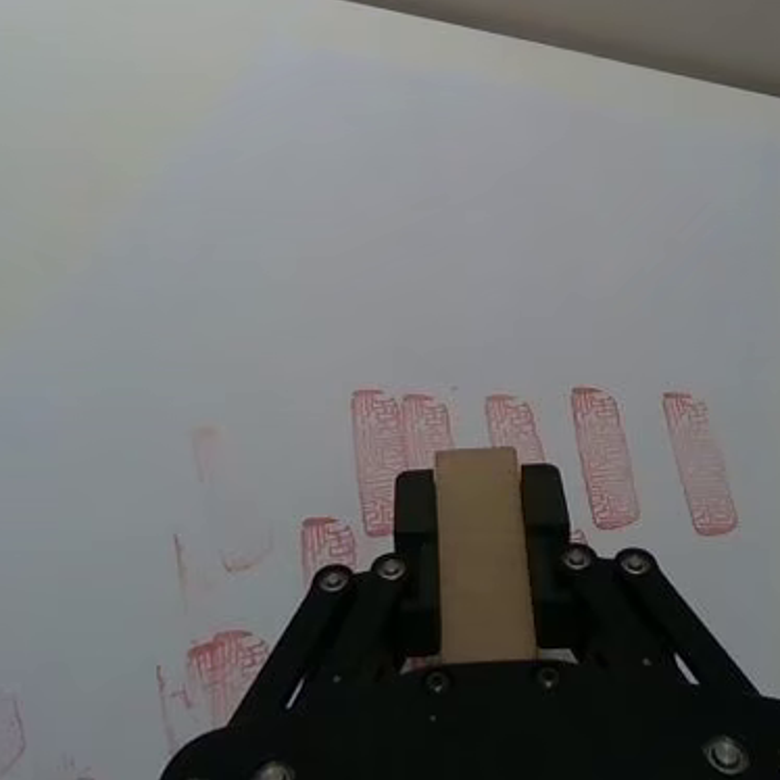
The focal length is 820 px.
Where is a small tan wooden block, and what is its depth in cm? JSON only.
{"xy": [480, 507], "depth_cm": 15.9}
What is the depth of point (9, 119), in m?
0.292
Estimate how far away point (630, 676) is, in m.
0.128
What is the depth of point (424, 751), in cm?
10.5
